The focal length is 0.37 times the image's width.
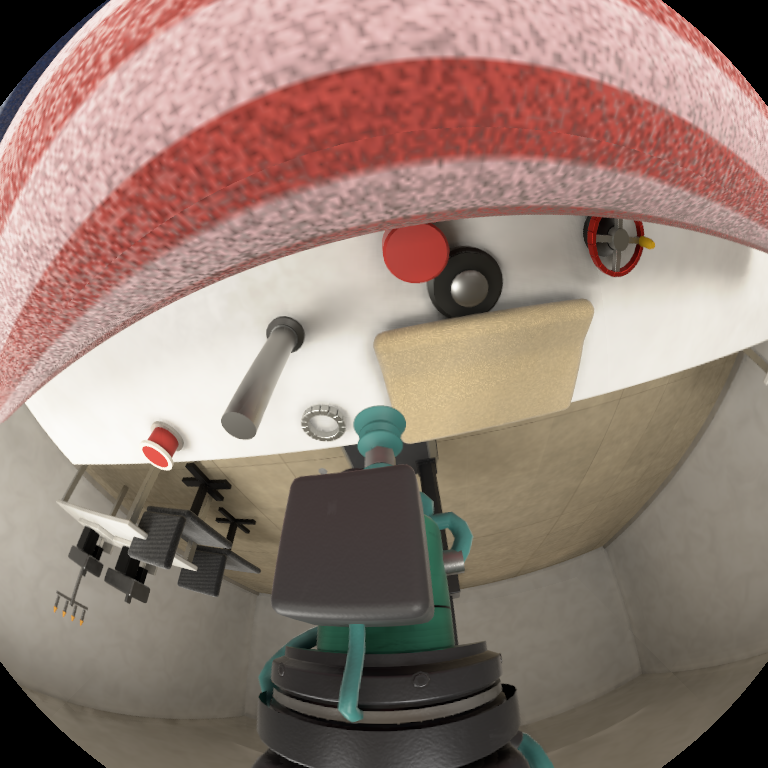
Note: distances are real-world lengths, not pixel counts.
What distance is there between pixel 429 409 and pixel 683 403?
305.0 cm

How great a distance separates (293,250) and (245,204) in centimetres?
6.3

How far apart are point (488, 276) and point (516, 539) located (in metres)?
3.644

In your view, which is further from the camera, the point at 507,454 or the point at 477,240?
the point at 507,454

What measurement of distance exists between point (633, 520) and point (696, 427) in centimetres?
247.7

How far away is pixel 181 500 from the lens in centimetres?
225.2

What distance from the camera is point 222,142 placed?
6.0 centimetres

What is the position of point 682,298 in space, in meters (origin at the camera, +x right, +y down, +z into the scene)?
(0.596, -0.171, 0.325)

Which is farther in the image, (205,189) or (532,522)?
(532,522)

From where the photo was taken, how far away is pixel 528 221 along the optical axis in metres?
0.287

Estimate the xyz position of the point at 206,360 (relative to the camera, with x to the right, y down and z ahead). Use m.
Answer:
(-0.286, -0.038, 0.398)

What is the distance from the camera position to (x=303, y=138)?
68 mm

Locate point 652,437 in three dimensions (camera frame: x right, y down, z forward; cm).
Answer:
(264.0, 52.6, 188.9)

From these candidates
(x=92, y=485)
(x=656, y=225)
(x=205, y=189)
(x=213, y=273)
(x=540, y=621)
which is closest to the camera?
(x=205, y=189)

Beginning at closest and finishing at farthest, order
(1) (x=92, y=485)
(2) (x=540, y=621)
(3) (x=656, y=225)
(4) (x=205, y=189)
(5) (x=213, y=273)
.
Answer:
1. (4) (x=205, y=189)
2. (5) (x=213, y=273)
3. (3) (x=656, y=225)
4. (1) (x=92, y=485)
5. (2) (x=540, y=621)

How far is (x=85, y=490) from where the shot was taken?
2.082m

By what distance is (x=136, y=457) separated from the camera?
570 mm

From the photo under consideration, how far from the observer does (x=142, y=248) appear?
0.089 metres

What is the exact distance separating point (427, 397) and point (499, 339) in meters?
0.132

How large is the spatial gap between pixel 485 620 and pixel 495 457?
4689 mm

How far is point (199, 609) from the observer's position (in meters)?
3.241

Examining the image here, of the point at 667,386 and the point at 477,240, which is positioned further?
the point at 667,386

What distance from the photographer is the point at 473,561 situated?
3.313 m
